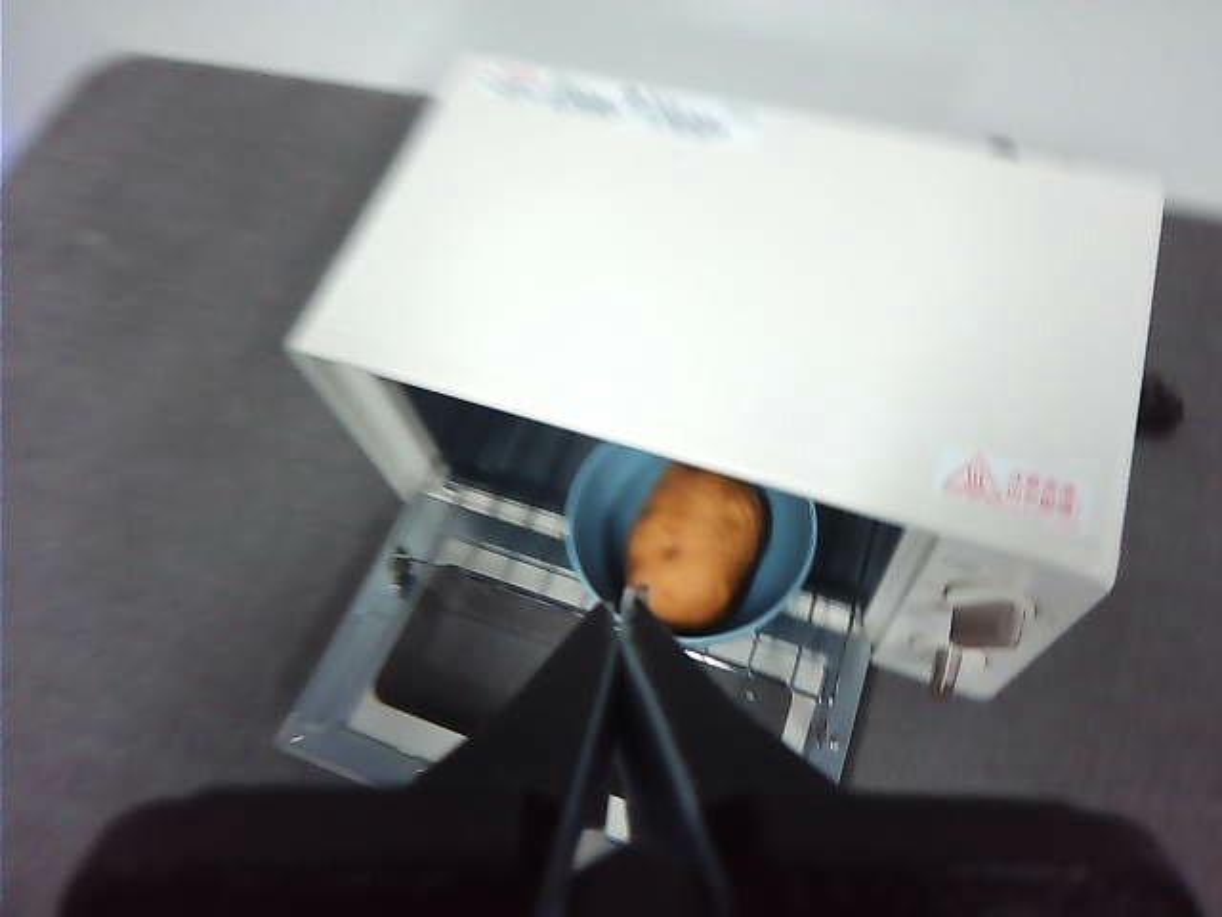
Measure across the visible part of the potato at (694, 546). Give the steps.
Actual size ≈ 5.8 cm
Edge pixels: (638, 516), (745, 574)
Apparent size = √((745 - 638)² + (574 - 516)²) = 122 px
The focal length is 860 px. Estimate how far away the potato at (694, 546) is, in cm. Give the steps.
Depth = focal length × actual size / apparent size = 860 × 5.8 / 122 = 40.9 cm
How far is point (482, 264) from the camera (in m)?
0.404
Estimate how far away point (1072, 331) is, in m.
0.360
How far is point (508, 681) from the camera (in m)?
0.519
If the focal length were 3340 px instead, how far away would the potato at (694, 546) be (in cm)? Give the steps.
Depth = focal length × actual size / apparent size = 3340 × 5.8 / 122 = 158.8 cm
